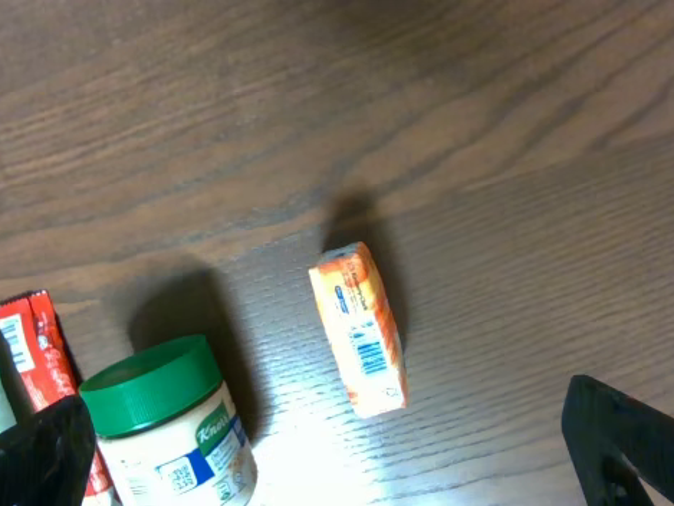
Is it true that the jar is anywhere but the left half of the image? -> no
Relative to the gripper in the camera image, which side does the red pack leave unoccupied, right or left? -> right
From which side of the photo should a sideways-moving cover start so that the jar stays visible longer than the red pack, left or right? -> left
